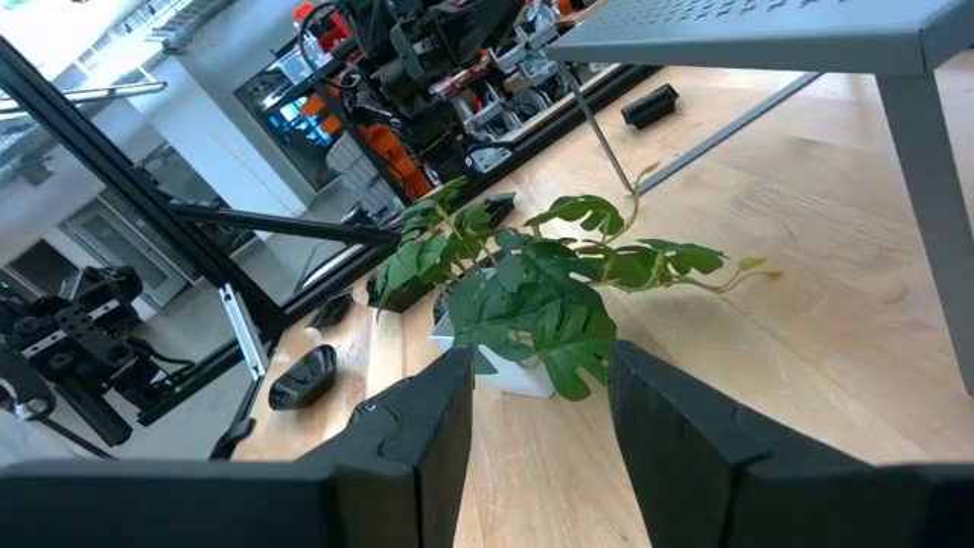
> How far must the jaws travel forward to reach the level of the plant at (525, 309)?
The plant at (525, 309): 0.139 m.
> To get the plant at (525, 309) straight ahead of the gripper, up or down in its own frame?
The gripper should go down.
